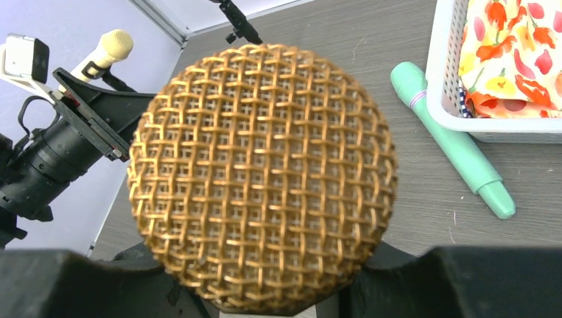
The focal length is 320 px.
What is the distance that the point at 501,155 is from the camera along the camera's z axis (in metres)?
0.36

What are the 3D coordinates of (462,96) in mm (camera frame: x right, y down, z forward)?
(201, -69, 356)

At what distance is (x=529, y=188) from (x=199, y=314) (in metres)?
0.38

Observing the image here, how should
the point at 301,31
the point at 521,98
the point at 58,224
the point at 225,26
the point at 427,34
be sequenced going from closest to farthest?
the point at 521,98
the point at 427,34
the point at 301,31
the point at 58,224
the point at 225,26

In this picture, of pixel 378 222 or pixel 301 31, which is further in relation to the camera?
pixel 301 31

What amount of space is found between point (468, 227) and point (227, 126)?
0.37 m

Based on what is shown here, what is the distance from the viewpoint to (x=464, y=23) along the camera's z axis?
37.9 cm

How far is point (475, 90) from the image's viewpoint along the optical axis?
32.1 centimetres

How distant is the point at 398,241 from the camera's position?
0.39m

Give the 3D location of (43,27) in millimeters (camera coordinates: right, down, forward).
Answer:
(-528, -292, 688)

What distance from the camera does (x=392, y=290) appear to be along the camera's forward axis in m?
0.05

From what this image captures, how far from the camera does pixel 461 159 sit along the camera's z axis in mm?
359

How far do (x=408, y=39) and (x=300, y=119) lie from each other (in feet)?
1.69

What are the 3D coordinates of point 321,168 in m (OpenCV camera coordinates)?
(0.008, 0.002, 0.060)

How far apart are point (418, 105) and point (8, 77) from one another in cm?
45.2

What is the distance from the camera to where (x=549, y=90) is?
32.2 cm

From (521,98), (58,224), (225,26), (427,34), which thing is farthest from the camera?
(225,26)

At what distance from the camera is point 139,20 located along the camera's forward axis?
0.87 m

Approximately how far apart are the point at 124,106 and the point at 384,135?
303 millimetres

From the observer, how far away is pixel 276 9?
745 mm

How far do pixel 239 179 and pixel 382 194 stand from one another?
0.094 ft

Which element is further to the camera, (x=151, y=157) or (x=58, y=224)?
(x=58, y=224)
